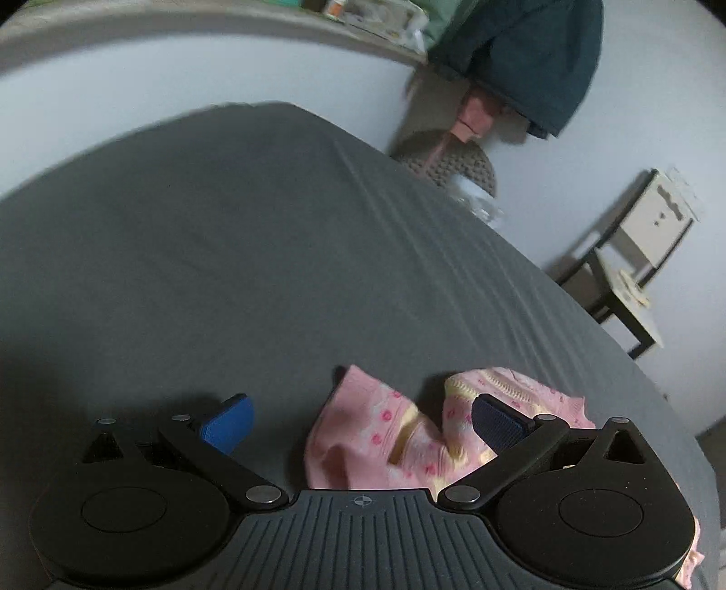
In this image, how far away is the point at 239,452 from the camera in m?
0.14

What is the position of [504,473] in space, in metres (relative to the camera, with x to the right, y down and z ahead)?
(0.033, 0.037, 0.069)

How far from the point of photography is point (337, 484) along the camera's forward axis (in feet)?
0.49

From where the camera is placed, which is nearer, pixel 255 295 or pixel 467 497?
pixel 467 497

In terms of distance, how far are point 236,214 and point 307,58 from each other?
1.541 feet

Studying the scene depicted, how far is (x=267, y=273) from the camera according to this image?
8.69 inches

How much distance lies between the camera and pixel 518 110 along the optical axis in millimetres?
902

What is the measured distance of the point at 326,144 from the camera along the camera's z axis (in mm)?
388

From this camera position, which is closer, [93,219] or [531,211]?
[93,219]

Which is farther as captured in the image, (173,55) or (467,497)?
(173,55)

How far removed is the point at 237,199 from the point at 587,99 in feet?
5.08

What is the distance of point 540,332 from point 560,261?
141.2 centimetres

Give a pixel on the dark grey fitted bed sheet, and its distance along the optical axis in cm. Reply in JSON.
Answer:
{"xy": [254, 236], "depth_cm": 23.6}

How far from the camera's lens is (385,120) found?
112.1cm

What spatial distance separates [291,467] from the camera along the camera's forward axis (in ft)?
0.50

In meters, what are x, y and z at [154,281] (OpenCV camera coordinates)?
(-0.126, -0.020, 0.176)

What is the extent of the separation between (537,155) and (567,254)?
1.688 feet

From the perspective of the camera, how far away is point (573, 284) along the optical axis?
4.372ft
